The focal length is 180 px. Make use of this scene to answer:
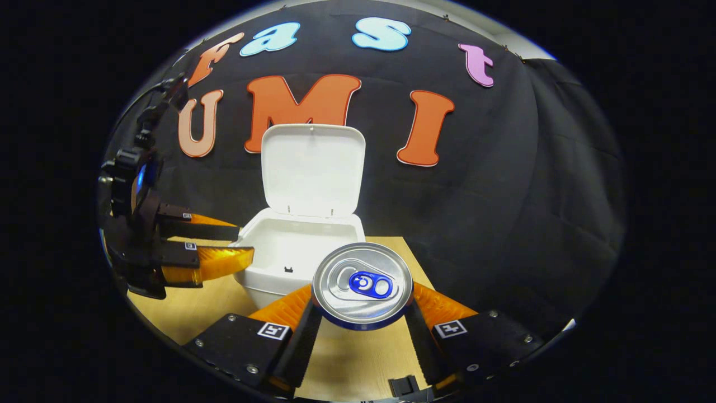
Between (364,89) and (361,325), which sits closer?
(361,325)

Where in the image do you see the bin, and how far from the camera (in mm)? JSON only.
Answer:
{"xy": [296, 251], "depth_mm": 387}

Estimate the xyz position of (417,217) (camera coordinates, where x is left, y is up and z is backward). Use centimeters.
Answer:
(-23.9, -5.3, -70.8)

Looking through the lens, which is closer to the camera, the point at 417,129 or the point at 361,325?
the point at 361,325

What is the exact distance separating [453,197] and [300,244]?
0.580 metres

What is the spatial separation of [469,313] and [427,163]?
0.559 metres

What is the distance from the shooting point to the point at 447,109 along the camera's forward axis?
0.431 meters

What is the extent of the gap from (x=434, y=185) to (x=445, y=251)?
361 mm

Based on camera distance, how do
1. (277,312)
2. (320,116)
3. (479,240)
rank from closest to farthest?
(277,312) < (320,116) < (479,240)

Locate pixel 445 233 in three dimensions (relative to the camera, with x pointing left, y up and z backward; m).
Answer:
(-0.376, -0.134, -0.709)

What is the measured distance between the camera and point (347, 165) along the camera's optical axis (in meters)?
0.309

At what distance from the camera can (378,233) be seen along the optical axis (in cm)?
75.5

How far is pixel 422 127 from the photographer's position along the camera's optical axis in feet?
1.567

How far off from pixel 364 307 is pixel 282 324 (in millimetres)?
54

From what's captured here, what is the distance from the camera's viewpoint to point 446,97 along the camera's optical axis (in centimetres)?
40.5

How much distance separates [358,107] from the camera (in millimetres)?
437

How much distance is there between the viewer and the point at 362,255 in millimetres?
123

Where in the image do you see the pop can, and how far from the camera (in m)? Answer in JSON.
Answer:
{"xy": [362, 286], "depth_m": 0.107}

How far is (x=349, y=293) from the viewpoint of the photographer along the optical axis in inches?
4.13
